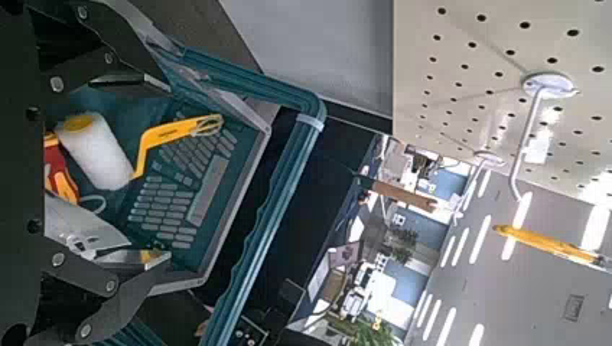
Input: Guess how far the tube at [87, 152] is from the lens. (Unit: centimeters) Roughly is fine.
Output: ~30 centimeters.
Input: Estimate the distance between the camera and the crate floor at [188, 195]. (Unit: centimeters) Roughly is fine.
Output: ~39 centimeters.
Input: Depth of the point at [237, 186] from the viewer (centimeters)? Roughly is fine.
Output: ~38 centimeters.
Input: Are the camera and the point at [147, 137] separated by more than 16 centimeters? (yes/no)
Output: Yes.
Input: What depth does the camera see the point at [235, 36] at (centimeters)? Roughly is fine.
Output: ~49 centimeters.
Input: From where this photo was taken, how far away is the point at [100, 104] (centimeters)? Roughly is fine.
Output: ~33 centimeters.
Input: What is the distance between the camera and the point at [277, 38] (centimeters)? Roughly is fine.
Output: ~44 centimeters.
Input: Say the depth of the point at [531, 241]. (Unit: centimeters) Roughly is fine.
Output: ~36 centimeters.
